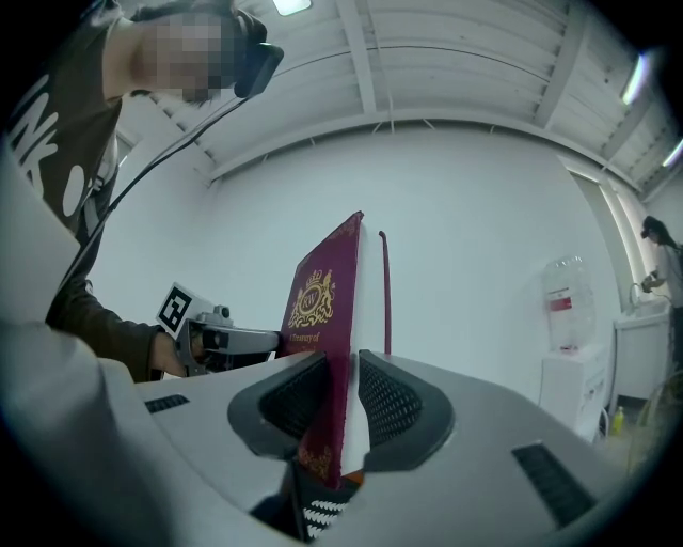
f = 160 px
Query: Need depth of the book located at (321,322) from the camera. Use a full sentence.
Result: The z-distance from the camera to the book located at (321,322) is 12.7cm.
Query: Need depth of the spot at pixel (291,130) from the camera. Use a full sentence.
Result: The z-distance from the camera to the spot at pixel (291,130) is 115.8cm.
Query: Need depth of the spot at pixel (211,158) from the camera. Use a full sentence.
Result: The z-distance from the camera to the spot at pixel (211,158) is 133.3cm.
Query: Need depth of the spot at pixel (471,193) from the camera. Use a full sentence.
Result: The z-distance from the camera to the spot at pixel (471,193) is 80.3cm.
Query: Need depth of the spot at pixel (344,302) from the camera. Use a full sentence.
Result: The z-distance from the camera to the spot at pixel (344,302) is 12.1cm.
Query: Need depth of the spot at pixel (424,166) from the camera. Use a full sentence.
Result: The z-distance from the camera to the spot at pixel (424,166) is 93.7cm.
